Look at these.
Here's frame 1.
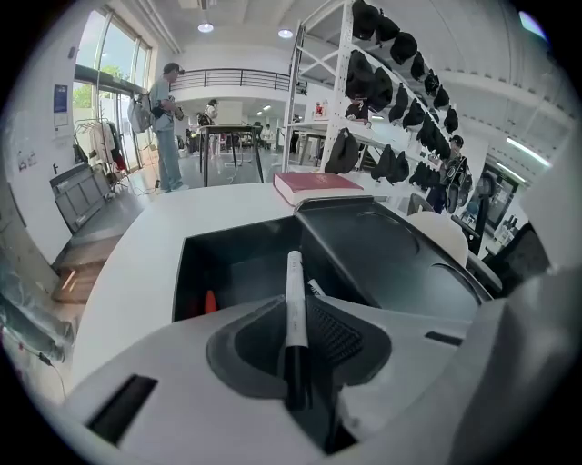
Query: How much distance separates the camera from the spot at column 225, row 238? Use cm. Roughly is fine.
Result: 13
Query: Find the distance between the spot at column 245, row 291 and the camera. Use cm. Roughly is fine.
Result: 14
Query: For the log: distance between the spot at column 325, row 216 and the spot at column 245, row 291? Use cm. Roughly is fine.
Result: 12
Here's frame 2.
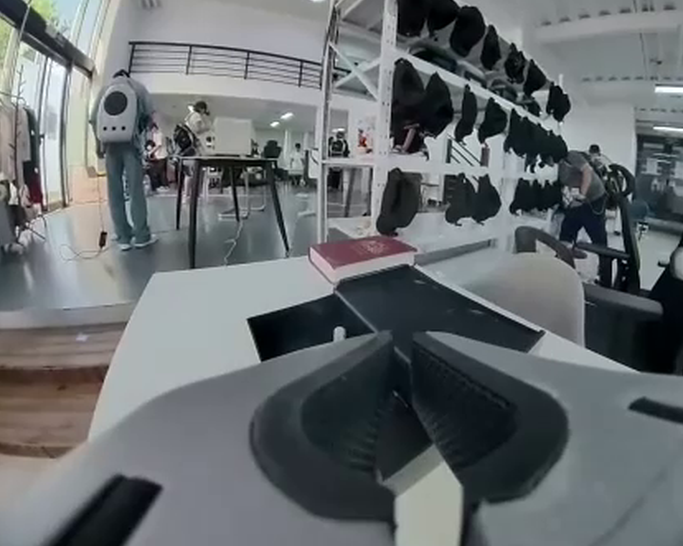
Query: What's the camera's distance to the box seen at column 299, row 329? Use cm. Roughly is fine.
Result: 35
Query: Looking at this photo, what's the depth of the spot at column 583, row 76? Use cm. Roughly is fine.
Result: 189
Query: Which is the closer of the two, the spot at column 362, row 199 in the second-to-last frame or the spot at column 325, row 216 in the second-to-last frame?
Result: spot at column 325, row 216 in the second-to-last frame
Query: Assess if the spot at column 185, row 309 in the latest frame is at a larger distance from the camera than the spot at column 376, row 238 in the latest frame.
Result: no
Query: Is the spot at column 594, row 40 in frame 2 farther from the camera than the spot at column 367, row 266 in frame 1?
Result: yes
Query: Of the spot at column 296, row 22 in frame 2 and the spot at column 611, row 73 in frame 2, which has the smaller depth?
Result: spot at column 611, row 73 in frame 2
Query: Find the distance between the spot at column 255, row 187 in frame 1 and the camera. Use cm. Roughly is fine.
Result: 38
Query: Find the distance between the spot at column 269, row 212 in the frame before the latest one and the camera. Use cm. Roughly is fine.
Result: 28
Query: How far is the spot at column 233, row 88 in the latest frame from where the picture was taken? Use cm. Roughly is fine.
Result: 420
